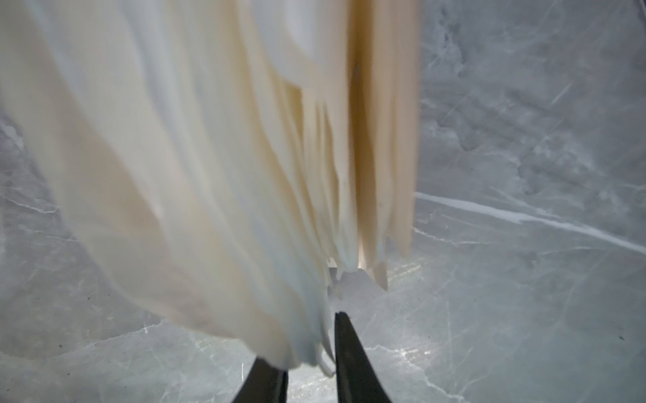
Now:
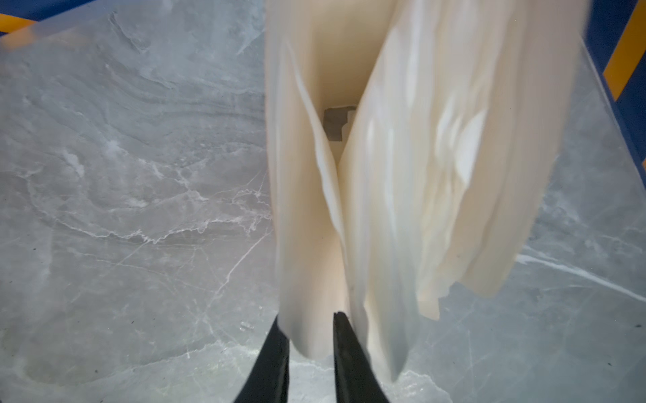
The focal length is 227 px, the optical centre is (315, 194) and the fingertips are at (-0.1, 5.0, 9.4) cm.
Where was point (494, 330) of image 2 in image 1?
[478, 301]
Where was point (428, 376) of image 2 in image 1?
[399, 352]
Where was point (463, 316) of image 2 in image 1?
[441, 285]
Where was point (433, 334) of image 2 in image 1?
[405, 306]
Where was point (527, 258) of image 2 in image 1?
[522, 216]
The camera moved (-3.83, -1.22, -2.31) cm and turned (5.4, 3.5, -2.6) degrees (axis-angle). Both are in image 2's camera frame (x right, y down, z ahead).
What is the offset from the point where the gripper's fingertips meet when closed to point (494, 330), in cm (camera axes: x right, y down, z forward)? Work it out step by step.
Same point in image 1: (478, 301)
Lens distortion: small
Without the rotation = (478, 301) rotated by (-5.4, -3.5, 2.6) degrees = (460, 331)
Disparity in x = 460 - 494 = -34 px
Pixels from centre = 460 - 315 = 145 px
Depth = (focal length * move right - pixels from centre * move ahead) / disparity = (227 * (-3.83) - 145 * (-2.31)) / (-34) = (-869.41 - (-334.95)) / (-34) = -534.46 / (-34) = 15.7 cm
Right of the camera: about 12.4 cm
Down from the camera: about 8.8 cm
From the fingertips = (right, down, depth) - fingertips = (12.4, 8.8, 15.7) - (-0.1, 5.0, 9.4) = (12.5, 3.8, 6.3) cm
Between the fingers? no
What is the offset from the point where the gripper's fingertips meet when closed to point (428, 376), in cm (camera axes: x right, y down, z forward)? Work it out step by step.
Same point in image 1: (399, 352)
Lens distortion: small
Without the rotation = (399, 352) rotated by (-5.4, -3.5, 2.6) degrees = (381, 386)
Disparity in x = 381 - 428 = -47 px
Pixels from centre = 381 - 315 = 66 px
Depth = (focal length * move right - pixels from centre * move ahead) / disparity = (227 * (-3.83) - 66 * (-2.31)) / (-47) = (-869.41 - (-152.46)) / (-47) = -716.95 / (-47) = 15.3 cm
Right of the camera: about 7.6 cm
Down from the camera: about 11.6 cm
From the fingertips = (right, down, depth) - fingertips = (7.6, 11.6, 15.3) - (-0.1, 5.0, 9.4) = (7.7, 6.6, 5.9) cm
Between the fingers? no
